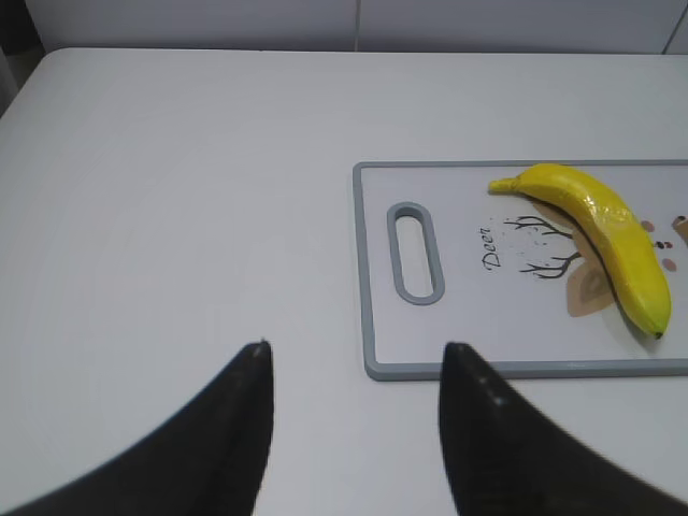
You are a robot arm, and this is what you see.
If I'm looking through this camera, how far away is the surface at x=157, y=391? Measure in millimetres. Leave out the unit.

365

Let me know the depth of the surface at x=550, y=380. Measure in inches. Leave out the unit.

14.8

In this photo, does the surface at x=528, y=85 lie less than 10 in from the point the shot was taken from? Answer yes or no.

no

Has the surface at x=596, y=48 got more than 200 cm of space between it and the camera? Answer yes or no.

no

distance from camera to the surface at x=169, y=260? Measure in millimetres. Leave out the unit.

444

